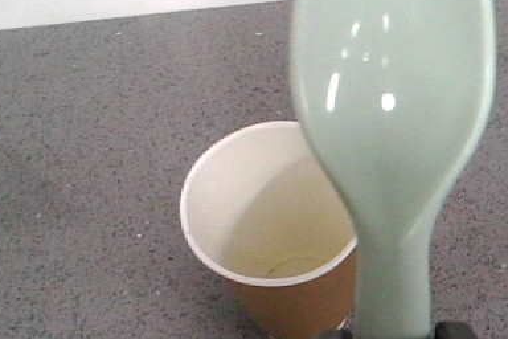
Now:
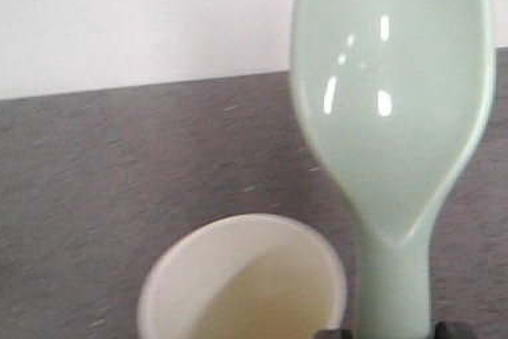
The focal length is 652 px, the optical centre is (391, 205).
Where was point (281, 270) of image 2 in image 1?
[317, 180]
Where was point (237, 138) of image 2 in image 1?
[269, 62]
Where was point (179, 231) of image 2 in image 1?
hidden
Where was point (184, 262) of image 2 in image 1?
[224, 166]
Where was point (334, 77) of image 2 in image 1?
moved
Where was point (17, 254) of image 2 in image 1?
[60, 172]
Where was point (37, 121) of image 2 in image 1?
[74, 45]
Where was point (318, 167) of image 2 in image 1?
hidden
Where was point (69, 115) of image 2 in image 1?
[104, 40]
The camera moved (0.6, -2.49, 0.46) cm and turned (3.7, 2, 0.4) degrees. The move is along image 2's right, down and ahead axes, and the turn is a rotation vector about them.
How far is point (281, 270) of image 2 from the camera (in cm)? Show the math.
In image 1: (317, 180)
Lens distortion: small
With the camera's turn undone = (317, 180) rotated by (-3.7, -2, -0.4) degrees = (294, 223)
Parallax in y = 223 - 270 = -47 px
Pixels from centre = 223 - 205 = 18 px
Depth = (focal length · move down - pixels from centre · move ahead) / parallax = (652 · (-2.49) - 18 · 0.46) / (-47) = (-1623.48 - 8.28) / (-47) = -1631.76 / (-47) = 34.7 cm
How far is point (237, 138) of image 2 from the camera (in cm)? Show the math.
In image 1: (269, 62)
Lens distortion: small
With the camera's turn undone = (269, 62) rotated by (-3.7, -2, -0.4) degrees = (246, 106)
Parallax in y = 106 - 138 = -32 px
Pixels from centre = 106 - 205 = -99 px
Depth = (focal length · move down - pixels from centre · move ahead) / parallax = (652 · (-2.49) - (-99) · 0.46) / (-32) = (-1623.48 - (-45.54)) / (-32) = -1577.94 / (-32) = 49.3 cm
